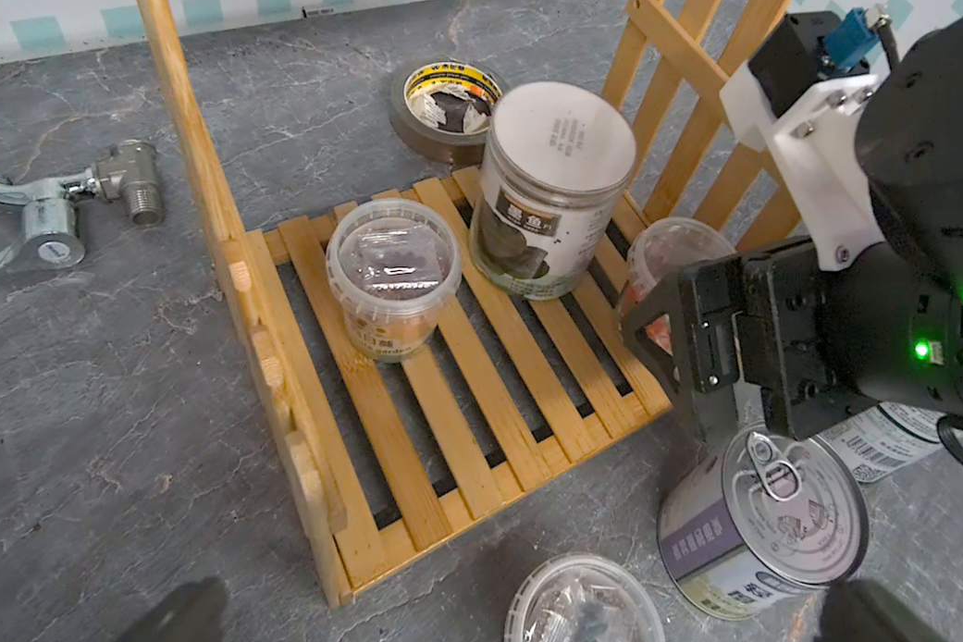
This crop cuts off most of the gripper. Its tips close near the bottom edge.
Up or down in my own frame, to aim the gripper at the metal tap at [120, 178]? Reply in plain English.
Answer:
Go down.
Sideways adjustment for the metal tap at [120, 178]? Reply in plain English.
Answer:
It's 247 mm to the left.
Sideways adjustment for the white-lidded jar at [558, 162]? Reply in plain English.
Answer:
It's 24 mm to the right.
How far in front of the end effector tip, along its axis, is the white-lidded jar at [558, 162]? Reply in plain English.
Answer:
Around 260 mm forward.
